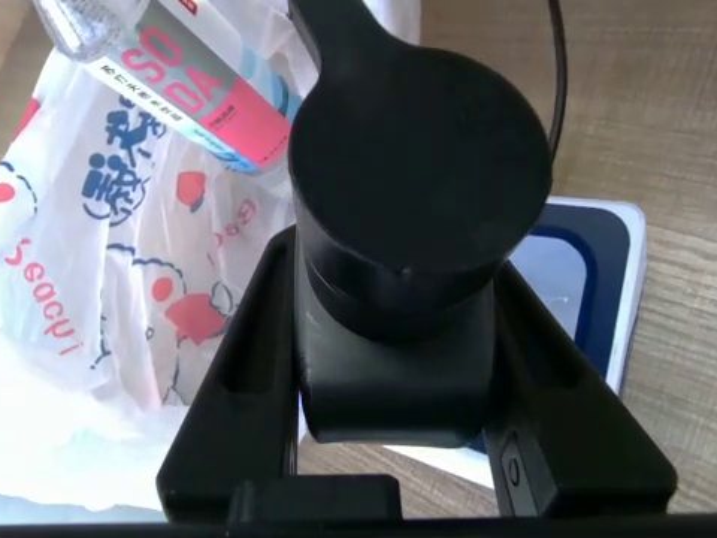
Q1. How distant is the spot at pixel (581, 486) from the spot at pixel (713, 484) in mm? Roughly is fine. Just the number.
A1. 164

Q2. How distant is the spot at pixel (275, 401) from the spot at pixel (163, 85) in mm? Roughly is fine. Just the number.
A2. 175

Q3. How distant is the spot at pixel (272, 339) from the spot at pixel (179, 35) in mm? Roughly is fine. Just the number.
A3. 161

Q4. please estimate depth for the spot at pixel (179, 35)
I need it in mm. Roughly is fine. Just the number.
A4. 196

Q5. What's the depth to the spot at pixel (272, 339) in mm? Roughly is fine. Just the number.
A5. 93

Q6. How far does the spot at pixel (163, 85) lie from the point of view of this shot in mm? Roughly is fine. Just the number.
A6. 205

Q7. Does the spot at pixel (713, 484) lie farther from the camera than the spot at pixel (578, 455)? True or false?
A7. True.

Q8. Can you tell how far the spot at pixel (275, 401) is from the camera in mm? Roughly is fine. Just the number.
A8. 80

